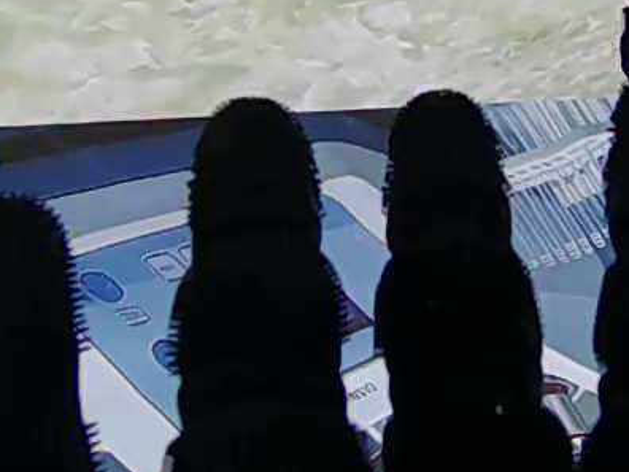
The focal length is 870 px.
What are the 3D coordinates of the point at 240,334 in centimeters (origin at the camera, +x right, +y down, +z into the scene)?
(-0.8, 1.1, 10.3)

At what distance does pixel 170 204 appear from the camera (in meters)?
0.726

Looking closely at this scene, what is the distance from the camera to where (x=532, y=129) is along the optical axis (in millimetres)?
1142

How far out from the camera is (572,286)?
1.021 m

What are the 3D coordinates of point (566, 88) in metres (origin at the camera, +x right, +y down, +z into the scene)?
(0.240, -0.140, 0.794)

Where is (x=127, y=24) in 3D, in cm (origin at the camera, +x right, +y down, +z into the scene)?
(-9.2, -10.7, 44.8)

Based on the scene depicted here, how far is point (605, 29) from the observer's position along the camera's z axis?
70.5 centimetres

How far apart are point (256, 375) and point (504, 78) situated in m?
0.645

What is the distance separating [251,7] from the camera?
0.477m

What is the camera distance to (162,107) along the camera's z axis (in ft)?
1.762

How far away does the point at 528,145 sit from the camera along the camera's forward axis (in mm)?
1146

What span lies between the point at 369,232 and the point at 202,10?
0.415 meters

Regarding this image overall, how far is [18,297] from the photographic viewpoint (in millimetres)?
110

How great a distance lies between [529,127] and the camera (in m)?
1.136

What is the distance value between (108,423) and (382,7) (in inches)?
12.43
